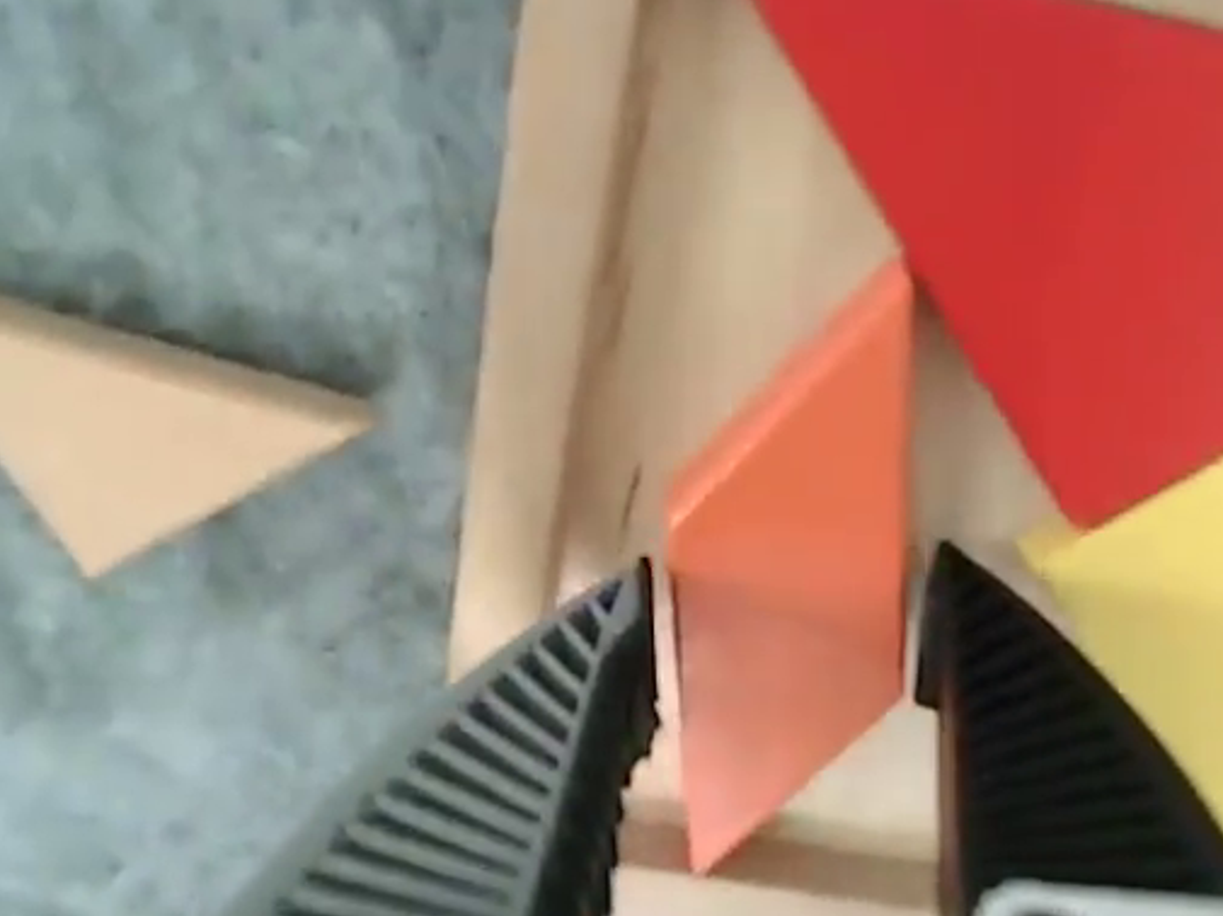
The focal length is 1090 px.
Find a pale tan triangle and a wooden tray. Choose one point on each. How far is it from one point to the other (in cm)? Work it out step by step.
Pale tan triangle: pixel (127, 434), depth ≈ 11.3 cm
Wooden tray: pixel (681, 192), depth ≈ 11.3 cm
Gap across the image ≈ 6.2 cm
Depth gap = 11.3 - 11.3 = 0.0 cm
Total distance = √(gap across the image² + depth gap²) = √(6.2² + 0.0²) = 6.2 cm
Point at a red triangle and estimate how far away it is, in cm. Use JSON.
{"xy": [1175, 229], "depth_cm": 10.9}
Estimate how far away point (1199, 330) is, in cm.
11.3
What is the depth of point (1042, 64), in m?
0.104
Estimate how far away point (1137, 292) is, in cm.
11.2
